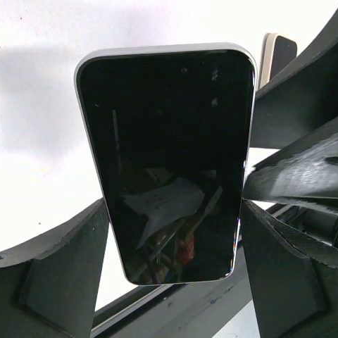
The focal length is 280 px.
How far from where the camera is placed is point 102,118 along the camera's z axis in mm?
111

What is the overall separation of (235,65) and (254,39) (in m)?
0.273

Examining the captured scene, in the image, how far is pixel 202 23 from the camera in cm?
26.9

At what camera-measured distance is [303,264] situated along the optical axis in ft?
0.237

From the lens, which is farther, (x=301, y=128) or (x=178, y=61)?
(x=301, y=128)

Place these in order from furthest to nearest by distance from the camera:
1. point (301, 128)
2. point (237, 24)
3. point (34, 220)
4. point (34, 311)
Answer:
point (237, 24) > point (34, 220) > point (301, 128) > point (34, 311)

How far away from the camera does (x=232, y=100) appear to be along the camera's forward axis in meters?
0.107

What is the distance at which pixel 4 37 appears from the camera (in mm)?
165

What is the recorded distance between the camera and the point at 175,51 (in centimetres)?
9.8

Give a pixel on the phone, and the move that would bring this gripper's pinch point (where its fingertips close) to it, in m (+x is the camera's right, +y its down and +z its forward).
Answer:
(170,156), offset (-0.003, -0.025, -0.028)

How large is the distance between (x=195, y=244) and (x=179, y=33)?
195 millimetres

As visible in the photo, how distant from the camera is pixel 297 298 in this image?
3.02 inches

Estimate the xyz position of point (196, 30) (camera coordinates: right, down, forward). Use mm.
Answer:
(27, -133, 266)

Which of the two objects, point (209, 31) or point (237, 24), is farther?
point (237, 24)

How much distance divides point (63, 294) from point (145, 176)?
0.058 meters

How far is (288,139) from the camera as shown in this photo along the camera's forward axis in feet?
0.527

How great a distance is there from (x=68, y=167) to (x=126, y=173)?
0.332 feet

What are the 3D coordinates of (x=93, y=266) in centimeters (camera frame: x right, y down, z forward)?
(-3.2, 4.2, 11.8)
